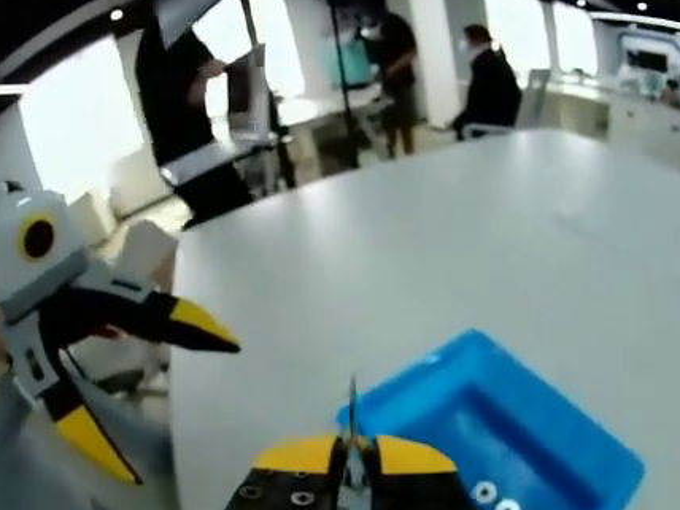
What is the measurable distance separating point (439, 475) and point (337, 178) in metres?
0.741

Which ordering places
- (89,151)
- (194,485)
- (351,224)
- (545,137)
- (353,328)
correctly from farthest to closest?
(89,151) → (545,137) → (351,224) → (353,328) → (194,485)

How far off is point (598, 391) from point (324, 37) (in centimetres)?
211.4

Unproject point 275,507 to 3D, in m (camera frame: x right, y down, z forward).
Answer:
(-0.015, 0.056, 0.060)

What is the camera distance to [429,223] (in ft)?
1.675

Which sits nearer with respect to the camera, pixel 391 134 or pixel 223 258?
pixel 223 258

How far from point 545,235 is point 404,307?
24.8 cm

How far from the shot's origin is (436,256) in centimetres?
43.2

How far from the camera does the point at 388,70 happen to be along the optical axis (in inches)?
77.26

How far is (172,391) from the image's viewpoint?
309 millimetres

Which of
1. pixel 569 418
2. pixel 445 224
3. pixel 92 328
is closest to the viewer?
pixel 569 418

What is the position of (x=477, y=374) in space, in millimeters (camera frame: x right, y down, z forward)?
(109, 95, 243)

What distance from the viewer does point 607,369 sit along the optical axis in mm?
223

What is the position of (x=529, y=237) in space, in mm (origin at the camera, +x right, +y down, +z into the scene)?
(268, -27, 425)

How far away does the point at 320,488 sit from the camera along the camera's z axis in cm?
6.9

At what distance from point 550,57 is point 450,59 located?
235.0cm

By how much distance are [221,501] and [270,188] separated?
215.5 centimetres

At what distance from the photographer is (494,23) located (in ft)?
11.086

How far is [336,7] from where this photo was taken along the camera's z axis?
4.948 feet

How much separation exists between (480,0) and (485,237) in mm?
4046

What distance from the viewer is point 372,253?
46.9 centimetres

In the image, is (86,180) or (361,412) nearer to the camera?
(361,412)

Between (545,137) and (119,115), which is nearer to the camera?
(545,137)
